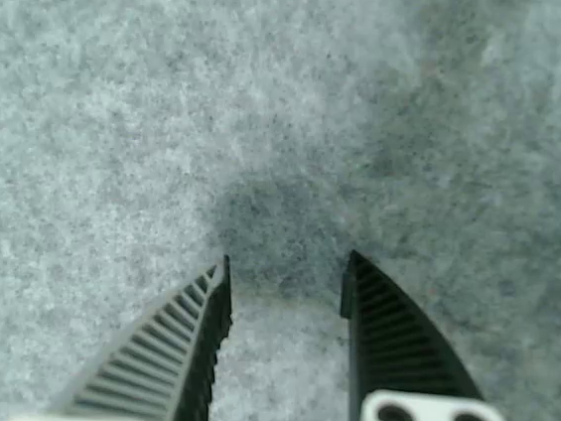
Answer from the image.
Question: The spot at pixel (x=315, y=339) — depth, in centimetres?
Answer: 12.4

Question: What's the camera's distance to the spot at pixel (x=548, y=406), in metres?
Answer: 0.121

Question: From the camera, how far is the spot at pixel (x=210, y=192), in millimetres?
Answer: 121

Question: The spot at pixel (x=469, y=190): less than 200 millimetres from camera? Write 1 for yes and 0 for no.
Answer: 1

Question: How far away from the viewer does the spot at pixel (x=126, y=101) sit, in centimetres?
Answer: 11.8

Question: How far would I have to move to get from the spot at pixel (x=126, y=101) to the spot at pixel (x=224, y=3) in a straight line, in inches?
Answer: 1.4

